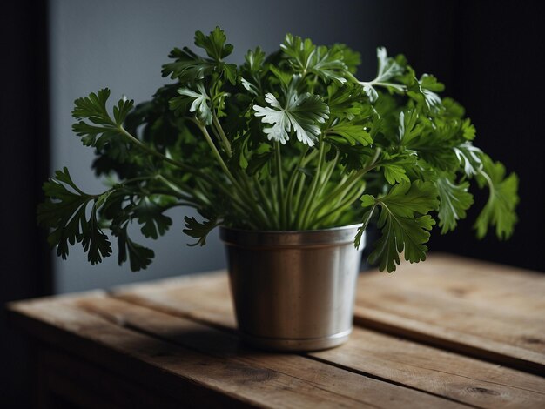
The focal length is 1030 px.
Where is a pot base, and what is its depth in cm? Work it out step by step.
Location: (296, 342)
Opposite edges: (245, 342), (347, 339)
Apparent span = sqrt((347 - 245)^2 + (342 - 339)^2) = 102 px
Actual span: about 9.4 cm
Distance from the camera = focal length * actual span / apparent span = 1030 * 9.4 / 102 = 94.9 cm
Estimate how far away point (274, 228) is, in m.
0.936
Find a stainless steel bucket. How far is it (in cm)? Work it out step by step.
Location: (292, 285)
Opposite edges: (230, 271), (353, 299)
Apparent span = sqrt((353 - 230)^2 + (299 - 271)^2) = 126 px
Actual span: about 11.5 cm
Distance from the camera = focal length * actual span / apparent span = 1030 * 11.5 / 126 = 94.0 cm
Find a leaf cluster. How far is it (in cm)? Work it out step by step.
Location: (279, 152)
Opposite edges: (45, 184), (512, 173)
Apparent span = sqrt((512 - 45)^2 + (184 - 173)^2) = 467 px
Actual span: about 41.5 cm
Distance from the camera = focal length * actual span / apparent span = 1030 * 41.5 / 467 = 91.5 cm
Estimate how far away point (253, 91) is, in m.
0.877
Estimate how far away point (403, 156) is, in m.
0.877
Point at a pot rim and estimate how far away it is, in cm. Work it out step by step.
Location: (289, 237)
Opposite edges: (221, 238), (362, 240)
Apparent span = sqrt((362 - 221)^2 + (240 - 238)^2) = 141 px
Actual span: about 12.5 cm
Distance from the camera = focal length * actual span / apparent span = 1030 * 12.5 / 141 = 91.3 cm
